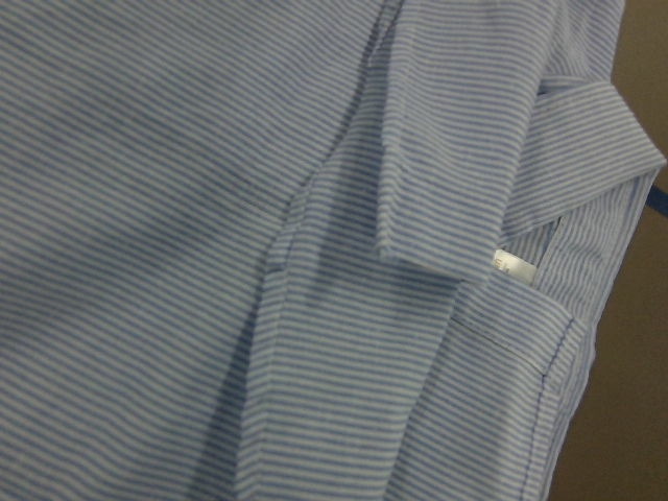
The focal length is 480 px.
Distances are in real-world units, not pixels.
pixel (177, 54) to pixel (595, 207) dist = 16.6 cm
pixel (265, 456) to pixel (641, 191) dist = 18.4 cm
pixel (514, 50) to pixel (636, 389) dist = 14.4 cm
